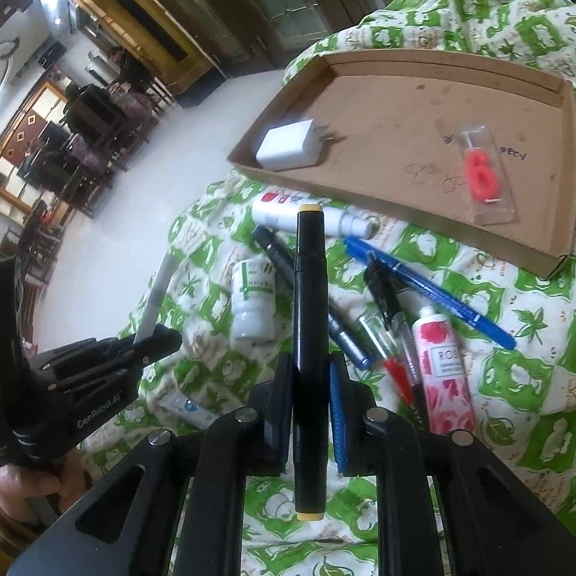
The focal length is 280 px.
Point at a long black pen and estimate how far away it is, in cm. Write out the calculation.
Location: (310, 398)
Endpoints: (293, 362), (328, 362)
Apparent size = 328 - 293 = 35 px
Real size ≈ 1.4 cm
Depth = focal length · real size / apparent size = 280 · 1.4 / 35 = 11.2 cm
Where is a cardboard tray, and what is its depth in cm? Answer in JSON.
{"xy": [392, 108], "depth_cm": 23.1}
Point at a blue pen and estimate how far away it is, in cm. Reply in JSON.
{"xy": [356, 247], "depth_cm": 19.9}
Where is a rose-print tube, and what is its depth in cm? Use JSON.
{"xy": [441, 363], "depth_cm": 13.4}
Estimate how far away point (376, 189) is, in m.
0.209
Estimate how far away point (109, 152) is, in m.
2.139
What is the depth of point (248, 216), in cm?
24.8
